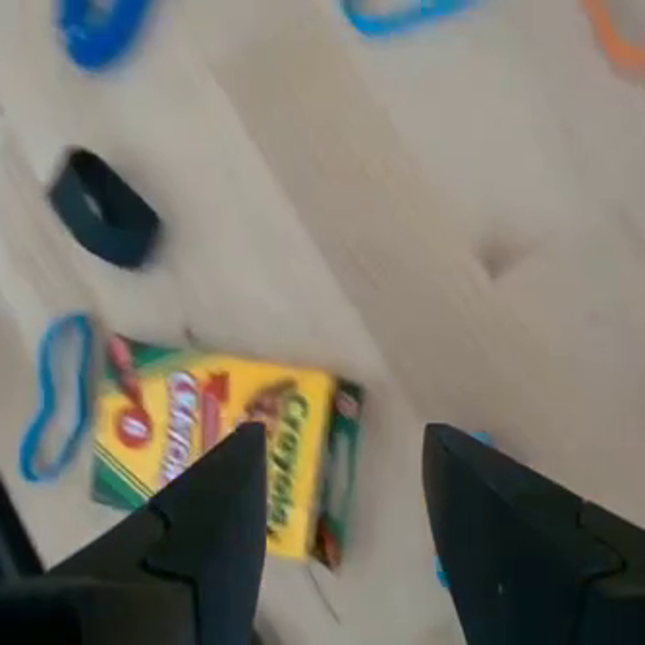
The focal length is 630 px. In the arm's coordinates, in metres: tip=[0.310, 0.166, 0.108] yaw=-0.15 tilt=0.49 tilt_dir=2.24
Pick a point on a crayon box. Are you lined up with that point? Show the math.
Crayon box: pixel (178, 410)
Going straight down, the gripper lands at: (449, 385)
Offset right in the picture ≈ -0.106 m
Offset up in the picture ≈ -0.013 m
Picture right, in the arm's axes = (cos(yaw), sin(yaw)) = (cos(-0.15), sin(-0.15)) = (0.989, -0.149)
Picture up, in the arm's axes = (-sin(yaw), cos(yaw)) = (0.149, 0.989)
Move = offset right × picture right + offset up × picture up = -0.106 × (0.989, -0.149) + (-0.013) × (0.149, 0.989) = (-0.107, 0.003) m
Target = tip + move = (0.310, 0.166) + (-0.107, 0.003) = (0.203, 0.169) m
Length of the move = √((-0.107)² + 0.003²) = 0.107 m
Lined up (within 0.02 m)? 0.107 ≥ 0.02, so no
